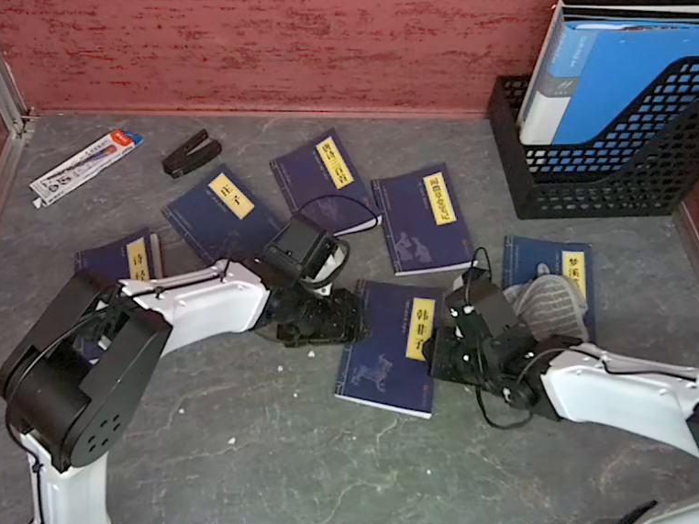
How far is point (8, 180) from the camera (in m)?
1.172
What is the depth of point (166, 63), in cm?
117.7
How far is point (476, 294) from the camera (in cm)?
73.4
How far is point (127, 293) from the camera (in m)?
0.540
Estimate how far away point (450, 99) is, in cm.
123.1
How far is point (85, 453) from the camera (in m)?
0.498
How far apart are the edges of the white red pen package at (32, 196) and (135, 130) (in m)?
0.207
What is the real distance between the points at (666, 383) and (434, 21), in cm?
70.3
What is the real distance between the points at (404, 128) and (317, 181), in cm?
21.4
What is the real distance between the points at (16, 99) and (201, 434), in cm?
72.1
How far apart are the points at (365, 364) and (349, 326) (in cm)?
11.0
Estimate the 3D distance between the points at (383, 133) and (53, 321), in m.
0.799
